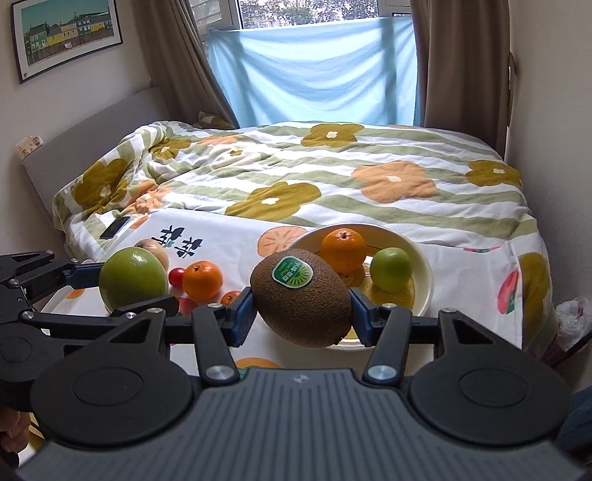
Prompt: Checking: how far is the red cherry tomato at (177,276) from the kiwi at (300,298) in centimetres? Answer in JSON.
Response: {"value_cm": 32.0}

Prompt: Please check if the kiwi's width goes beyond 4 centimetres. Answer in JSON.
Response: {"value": true}

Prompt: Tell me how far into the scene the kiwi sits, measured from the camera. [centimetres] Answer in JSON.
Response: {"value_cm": 11.9}

